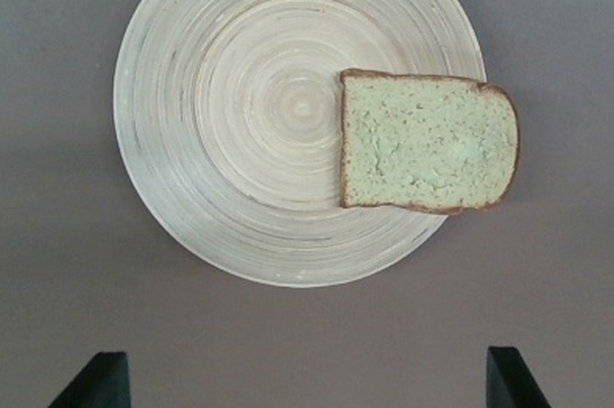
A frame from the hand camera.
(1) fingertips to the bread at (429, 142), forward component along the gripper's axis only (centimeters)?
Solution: 32.2 cm.
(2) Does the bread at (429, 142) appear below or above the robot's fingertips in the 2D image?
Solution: Above.
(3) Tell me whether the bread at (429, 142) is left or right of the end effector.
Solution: Right.
